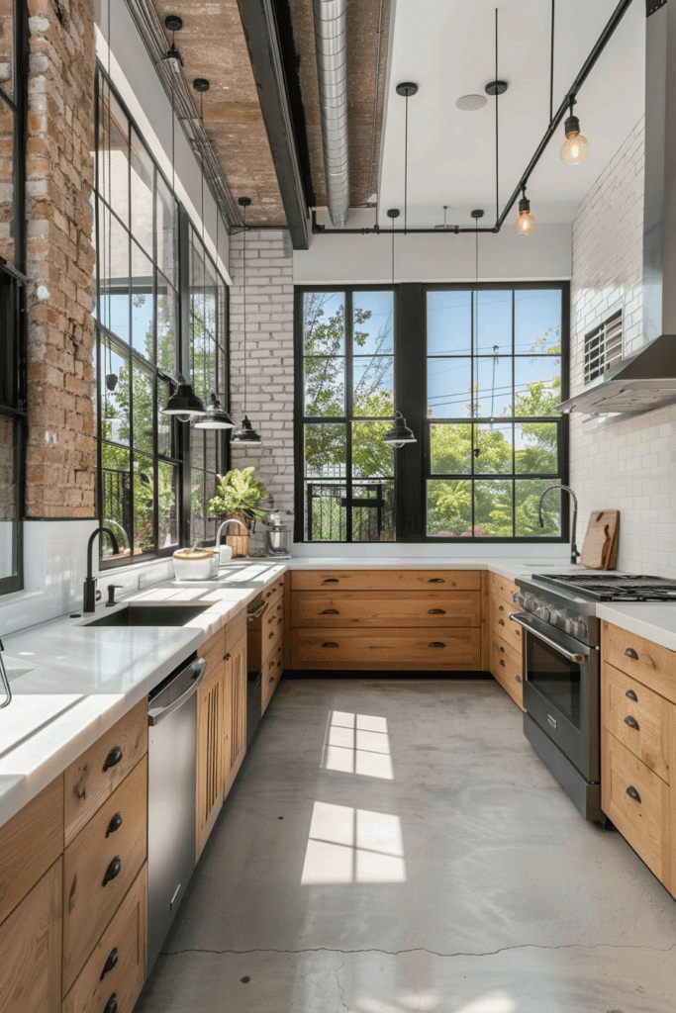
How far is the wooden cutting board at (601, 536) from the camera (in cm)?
441.0
